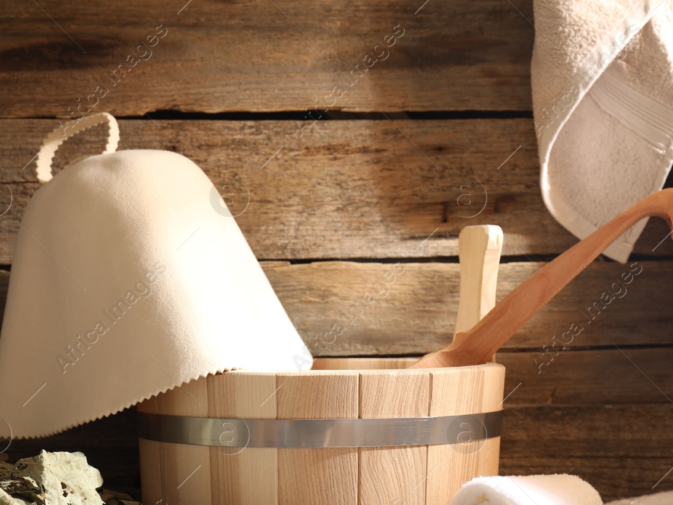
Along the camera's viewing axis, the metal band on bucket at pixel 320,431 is 29 inches out.
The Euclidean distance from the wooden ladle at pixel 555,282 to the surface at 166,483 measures 14 inches.
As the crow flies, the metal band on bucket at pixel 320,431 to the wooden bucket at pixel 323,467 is 1 inch.
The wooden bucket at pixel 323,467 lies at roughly 29 inches from the camera.
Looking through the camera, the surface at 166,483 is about 30 inches away.
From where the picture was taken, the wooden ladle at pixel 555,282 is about 32 inches away.
